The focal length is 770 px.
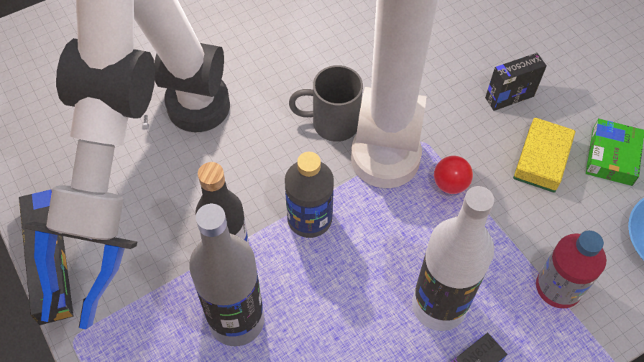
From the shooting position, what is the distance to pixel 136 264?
108.9cm

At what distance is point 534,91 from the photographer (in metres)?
1.23

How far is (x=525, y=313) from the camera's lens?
105.6 centimetres

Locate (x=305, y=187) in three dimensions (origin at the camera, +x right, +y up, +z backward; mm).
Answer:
(-21, -9, -1009)

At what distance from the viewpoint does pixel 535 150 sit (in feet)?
3.78

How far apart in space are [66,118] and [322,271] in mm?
481

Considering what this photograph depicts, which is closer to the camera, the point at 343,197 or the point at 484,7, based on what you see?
the point at 343,197

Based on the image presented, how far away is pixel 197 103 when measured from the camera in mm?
1170

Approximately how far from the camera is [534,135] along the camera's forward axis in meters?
1.17

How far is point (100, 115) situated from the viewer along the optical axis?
83.0cm

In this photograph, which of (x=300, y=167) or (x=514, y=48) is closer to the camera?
(x=300, y=167)

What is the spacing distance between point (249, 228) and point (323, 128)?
0.19m

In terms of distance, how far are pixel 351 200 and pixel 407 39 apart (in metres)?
0.39

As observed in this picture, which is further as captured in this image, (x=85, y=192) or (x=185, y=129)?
(x=185, y=129)

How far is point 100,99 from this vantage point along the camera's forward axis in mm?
827

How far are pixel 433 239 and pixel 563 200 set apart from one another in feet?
1.13

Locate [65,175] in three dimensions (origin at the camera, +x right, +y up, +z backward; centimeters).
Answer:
(-38.7, 0.8, -116.2)
